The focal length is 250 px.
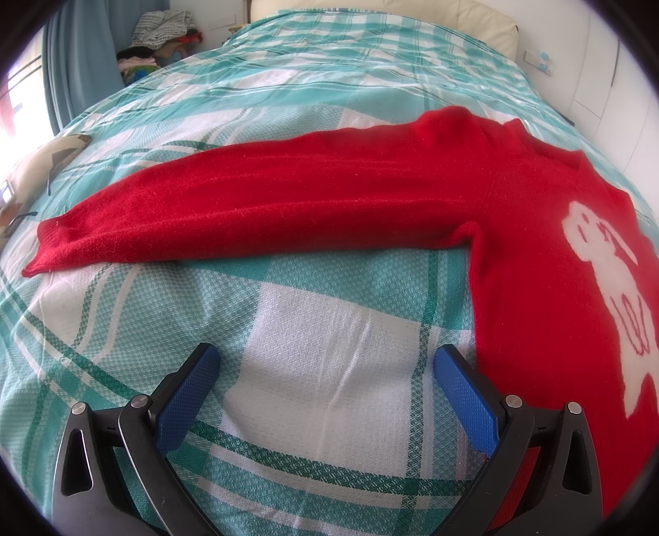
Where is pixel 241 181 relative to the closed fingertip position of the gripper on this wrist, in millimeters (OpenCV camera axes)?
(-50, -89, 7)

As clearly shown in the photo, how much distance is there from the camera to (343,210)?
0.118m

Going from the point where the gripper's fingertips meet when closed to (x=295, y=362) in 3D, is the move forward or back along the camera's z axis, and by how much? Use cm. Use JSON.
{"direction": "back", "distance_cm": 3.2}

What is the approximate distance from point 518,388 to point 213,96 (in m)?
0.401

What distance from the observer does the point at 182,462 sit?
72 millimetres

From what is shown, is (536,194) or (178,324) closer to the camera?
(178,324)

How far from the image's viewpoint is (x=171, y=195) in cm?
13.4

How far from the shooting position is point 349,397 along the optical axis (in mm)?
92

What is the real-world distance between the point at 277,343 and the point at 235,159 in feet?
0.401

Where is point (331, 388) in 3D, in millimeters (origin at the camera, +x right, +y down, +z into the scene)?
(2, 45, 93)

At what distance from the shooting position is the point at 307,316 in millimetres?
106

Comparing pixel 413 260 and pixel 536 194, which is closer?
pixel 413 260

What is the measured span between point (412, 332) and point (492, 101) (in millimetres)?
422

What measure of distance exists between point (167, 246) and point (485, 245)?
165mm

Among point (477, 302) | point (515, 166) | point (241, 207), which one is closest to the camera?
point (477, 302)

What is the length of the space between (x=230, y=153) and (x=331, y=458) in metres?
0.182

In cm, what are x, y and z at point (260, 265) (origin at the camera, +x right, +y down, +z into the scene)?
(-3.1, -0.4, 11.7)

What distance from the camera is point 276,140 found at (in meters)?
0.163

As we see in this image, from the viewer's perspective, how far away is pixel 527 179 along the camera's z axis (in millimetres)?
151

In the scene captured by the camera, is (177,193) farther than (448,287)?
Yes

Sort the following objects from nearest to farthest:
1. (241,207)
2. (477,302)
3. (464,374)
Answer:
(464,374), (477,302), (241,207)

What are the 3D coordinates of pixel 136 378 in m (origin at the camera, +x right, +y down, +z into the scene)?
(-0.089, 0.049, 0.088)

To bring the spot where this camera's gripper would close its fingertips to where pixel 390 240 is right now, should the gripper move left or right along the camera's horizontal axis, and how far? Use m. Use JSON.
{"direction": "right", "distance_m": 0.032}

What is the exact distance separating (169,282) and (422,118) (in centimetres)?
22.6

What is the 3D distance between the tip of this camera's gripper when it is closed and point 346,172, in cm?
9.7

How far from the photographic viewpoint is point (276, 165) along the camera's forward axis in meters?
0.147

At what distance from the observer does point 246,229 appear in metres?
0.113
